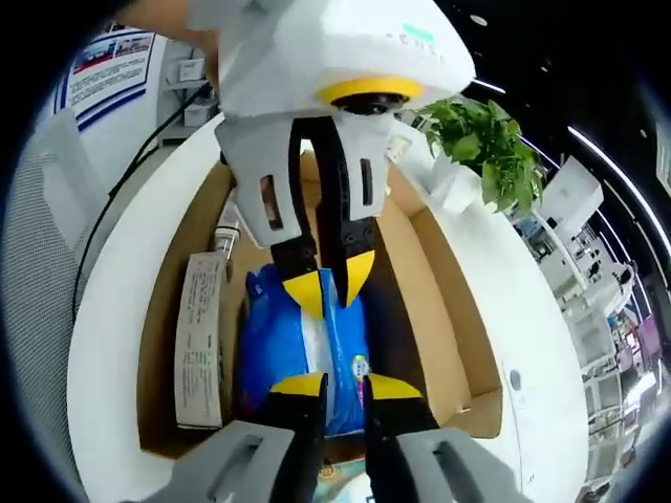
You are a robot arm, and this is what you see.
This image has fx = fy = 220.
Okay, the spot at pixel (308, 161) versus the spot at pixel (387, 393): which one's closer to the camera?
spot at pixel (387, 393)

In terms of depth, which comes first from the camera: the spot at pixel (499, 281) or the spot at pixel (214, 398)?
spot at pixel (214, 398)

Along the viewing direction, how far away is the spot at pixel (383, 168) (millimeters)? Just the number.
107

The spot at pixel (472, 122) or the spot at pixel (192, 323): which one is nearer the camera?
spot at pixel (192, 323)

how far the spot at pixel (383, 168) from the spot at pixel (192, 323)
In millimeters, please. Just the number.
141

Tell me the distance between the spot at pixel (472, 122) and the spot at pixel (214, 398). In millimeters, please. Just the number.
580

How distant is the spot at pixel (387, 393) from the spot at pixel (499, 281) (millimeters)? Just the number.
460

